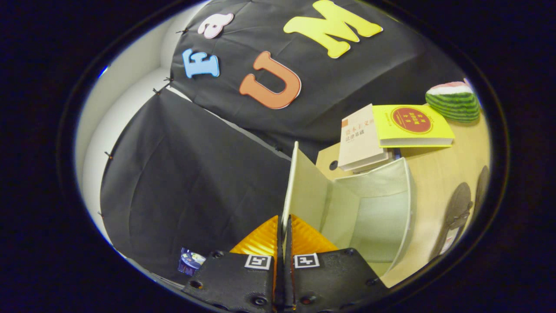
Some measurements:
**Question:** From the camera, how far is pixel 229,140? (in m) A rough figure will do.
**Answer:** Around 0.94 m

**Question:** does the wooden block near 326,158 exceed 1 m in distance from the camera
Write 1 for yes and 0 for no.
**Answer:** 0

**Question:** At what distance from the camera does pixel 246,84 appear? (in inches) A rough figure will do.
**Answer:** Around 28 in

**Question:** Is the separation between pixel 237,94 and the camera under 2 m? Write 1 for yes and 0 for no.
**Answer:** 1

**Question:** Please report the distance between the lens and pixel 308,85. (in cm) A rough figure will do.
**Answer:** Around 61 cm

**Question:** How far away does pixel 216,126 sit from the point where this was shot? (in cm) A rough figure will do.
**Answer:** Around 94 cm

